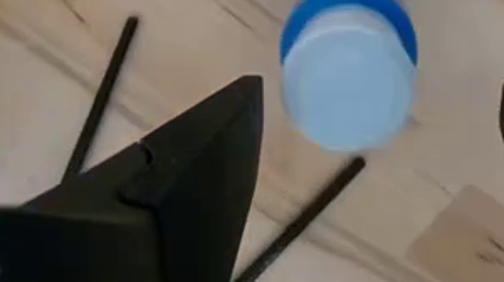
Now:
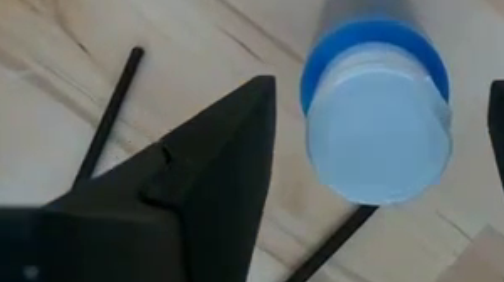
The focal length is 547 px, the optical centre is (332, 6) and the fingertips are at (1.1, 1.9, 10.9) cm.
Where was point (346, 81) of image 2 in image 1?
[320, 37]
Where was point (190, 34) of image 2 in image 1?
[182, 4]
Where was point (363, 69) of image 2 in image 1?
[336, 27]
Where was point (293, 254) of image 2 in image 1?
[284, 211]
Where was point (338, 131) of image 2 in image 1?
[312, 84]
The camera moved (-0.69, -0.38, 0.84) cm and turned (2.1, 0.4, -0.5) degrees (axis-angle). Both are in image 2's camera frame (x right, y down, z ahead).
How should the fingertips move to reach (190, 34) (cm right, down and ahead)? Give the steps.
In image 1: (182, 4)
Lens distortion: small
Corrected for the turn = (182, 4) rotated by (-2.1, -0.4, 0.5) degrees = (178, 23)
Disparity in x = 178 - 190 = -12 px
Pixels from centre = 178 - 332 = -154 px
Depth = (focal length * move right - pixels from centre * move ahead) / disparity = (547 * (-0.69) - (-154) * 0.84) / (-12) = (-377.43 - (-129.36)) / (-12) = -248.07 / (-12) = 20.7 cm
Right of the camera = (x - centre x) * depth / focal length = (190 - 332) * 20.7 / 547 = -5.4 cm
Down from the camera = (y - centre y) * depth / focal length = (34 - 6) * 20.7 / 547 = 1.1 cm
Offset = (right, down, depth) - fingertips = (-5.4, 1.1, 20.7) - (1.1, 1.9, 10.9) = (-6.5, -0.8, 9.8) cm
Between the fingers? no
